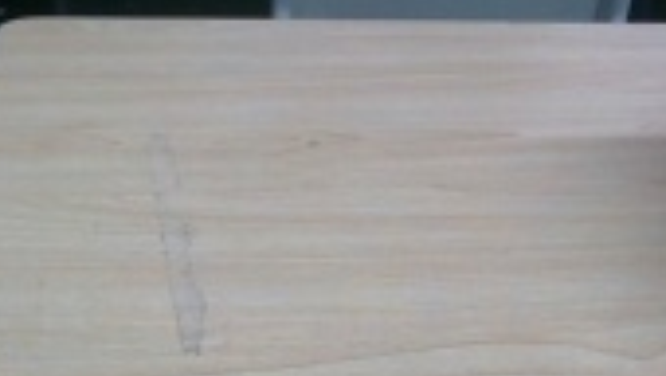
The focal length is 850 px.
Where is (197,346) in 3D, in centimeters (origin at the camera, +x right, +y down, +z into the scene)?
(-3.8, 4.5, 23.9)

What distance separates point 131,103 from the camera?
15.50 inches

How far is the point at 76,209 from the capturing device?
0.304 m

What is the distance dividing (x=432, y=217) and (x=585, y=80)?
19.4cm

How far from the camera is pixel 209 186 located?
32.6cm

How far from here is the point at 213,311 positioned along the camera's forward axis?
25.5 centimetres

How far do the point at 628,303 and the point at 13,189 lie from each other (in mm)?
220

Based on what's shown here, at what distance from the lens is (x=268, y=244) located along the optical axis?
0.954 ft

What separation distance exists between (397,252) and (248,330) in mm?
68

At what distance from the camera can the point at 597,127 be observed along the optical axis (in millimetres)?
408

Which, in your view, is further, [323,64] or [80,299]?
[323,64]

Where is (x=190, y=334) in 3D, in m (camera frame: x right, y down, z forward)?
(-0.041, 0.042, 0.244)

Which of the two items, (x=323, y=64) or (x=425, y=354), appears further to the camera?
(x=323, y=64)

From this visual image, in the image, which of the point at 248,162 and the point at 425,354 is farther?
the point at 248,162

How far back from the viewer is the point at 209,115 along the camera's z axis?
0.387 meters

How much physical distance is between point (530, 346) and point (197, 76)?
0.799 ft

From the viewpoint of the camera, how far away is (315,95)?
0.417 m

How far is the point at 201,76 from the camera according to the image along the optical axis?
430 millimetres

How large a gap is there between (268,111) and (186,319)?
0.164 meters

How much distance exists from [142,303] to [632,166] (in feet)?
0.734

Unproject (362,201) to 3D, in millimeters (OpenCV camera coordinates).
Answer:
(11, 5, 323)
